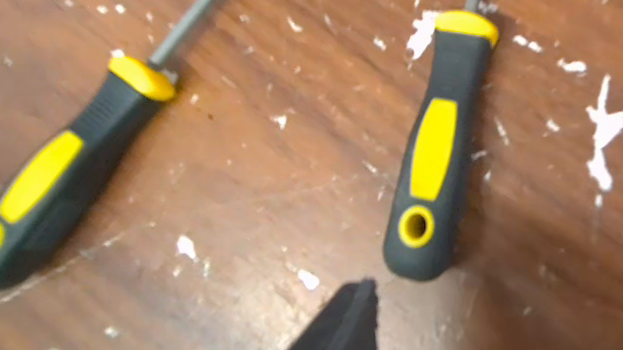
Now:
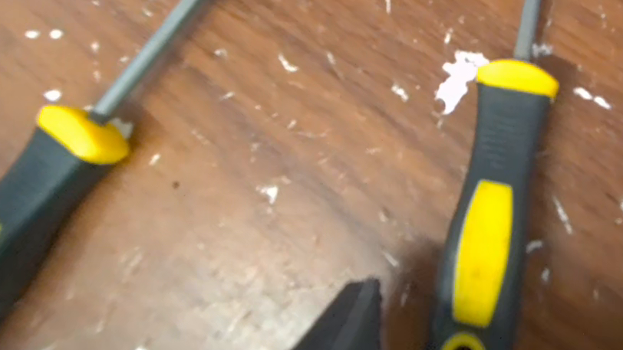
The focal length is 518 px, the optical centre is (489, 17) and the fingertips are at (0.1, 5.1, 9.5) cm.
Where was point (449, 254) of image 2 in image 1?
[408, 152]
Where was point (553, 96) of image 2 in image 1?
[494, 40]
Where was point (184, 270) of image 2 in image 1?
[216, 179]
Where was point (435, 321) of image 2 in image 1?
[397, 198]
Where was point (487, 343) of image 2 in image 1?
[435, 213]
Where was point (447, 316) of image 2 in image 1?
[406, 194]
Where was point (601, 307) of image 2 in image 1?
[529, 199]
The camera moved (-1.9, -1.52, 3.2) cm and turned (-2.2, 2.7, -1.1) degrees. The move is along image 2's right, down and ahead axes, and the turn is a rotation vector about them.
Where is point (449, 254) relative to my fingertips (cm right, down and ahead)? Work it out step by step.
Same point in image 1: (408, 152)
Lens distortion: small
Without the rotation = (408, 152) rotated by (2.2, -2.7, 1.1) degrees = (381, 130)
Disparity in y = 130 - 254 = -124 px
Pixels from centre = 130 - 17 = 113 px
Depth = (focal length · move down - pixels from centre · move ahead) / disparity = (518 · (-1.52) - 113 · 3.2) / (-124) = (-787.36 - 361.6) / (-124) = -1148.96 / (-124) = 9.3 cm
Right of the camera ≈ -0.7 cm
Down from the camera ≈ 4.0 cm
Offset = (right, down, depth) - fingertips = (-0.7, 4.0, 9.3) - (0.1, 5.1, 9.5) = (-0.8, -1.1, -0.2) cm
Between the fingers? maybe
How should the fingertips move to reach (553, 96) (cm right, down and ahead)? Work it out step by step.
Same point in image 1: (494, 40)
Lens distortion: small
Without the rotation = (494, 40) rotated by (2.2, -2.7, 1.1) degrees = (469, 20)
Disparity in x = 469 - 553 = -84 px
Pixels from centre = 469 - 489 = -20 px
Depth = (focal length · move right - pixels from centre · move ahead) / disparity = (518 · (-1.9) - (-20) · 3.2) / (-84) = (-984.2 - (-64)) / (-84) = -920.2 / (-84) = 11.0 cm
Right of the camera = (x - centre x) · depth / focal length = (553 - 489) · 11.0 / 518 = 1.4 cm
Down from the camera = (y - centre y) · depth / focal length = (96 - 17) · 11.0 / 518 = 1.7 cm
Offset = (right, down, depth) - fingertips = (1.4, 1.7, 11.0) - (0.1, 5.1, 9.5) = (1.3, -3.4, 1.5) cm
Between the fingers? no
